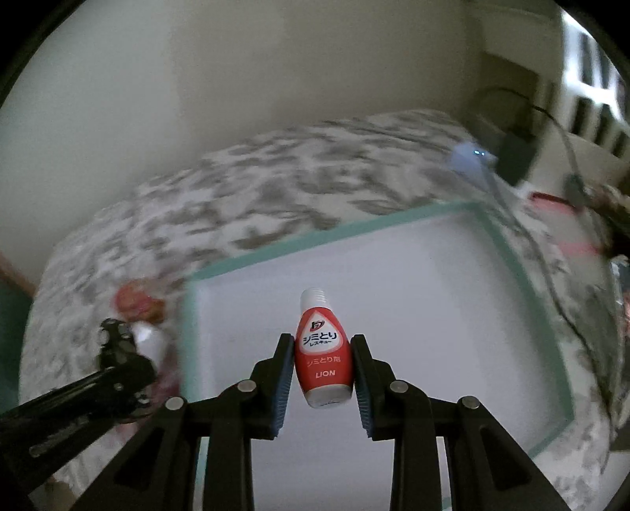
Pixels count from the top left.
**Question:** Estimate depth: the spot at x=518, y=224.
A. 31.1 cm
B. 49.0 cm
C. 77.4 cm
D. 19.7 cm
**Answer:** D. 19.7 cm

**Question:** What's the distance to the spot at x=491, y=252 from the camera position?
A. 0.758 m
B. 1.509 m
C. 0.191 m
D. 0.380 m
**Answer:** C. 0.191 m

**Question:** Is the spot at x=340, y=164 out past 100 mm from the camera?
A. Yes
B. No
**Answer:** A. Yes

